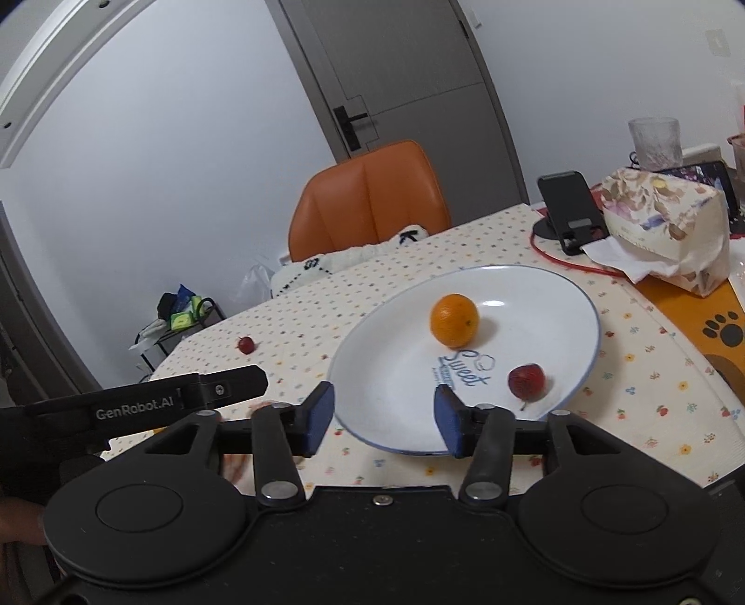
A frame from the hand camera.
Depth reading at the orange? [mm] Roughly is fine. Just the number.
273
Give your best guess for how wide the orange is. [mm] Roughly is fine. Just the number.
40
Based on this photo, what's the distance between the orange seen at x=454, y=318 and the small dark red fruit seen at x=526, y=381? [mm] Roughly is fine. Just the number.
88
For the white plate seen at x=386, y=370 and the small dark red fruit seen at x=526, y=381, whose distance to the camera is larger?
white plate
